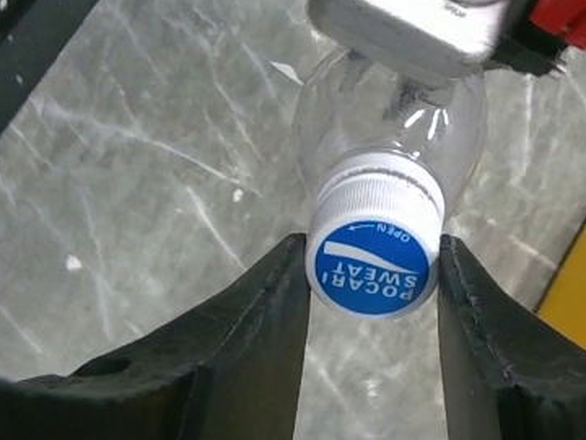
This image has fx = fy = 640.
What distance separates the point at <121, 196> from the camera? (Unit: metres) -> roughly 0.416 m
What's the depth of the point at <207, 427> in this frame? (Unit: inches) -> roughly 3.0 in
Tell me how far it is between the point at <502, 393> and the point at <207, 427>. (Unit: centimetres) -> roughly 3.4 cm
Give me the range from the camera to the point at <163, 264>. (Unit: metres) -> roughly 0.431 m
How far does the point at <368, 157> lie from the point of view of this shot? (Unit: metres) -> roughly 0.150 m
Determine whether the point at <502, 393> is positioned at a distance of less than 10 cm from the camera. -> yes
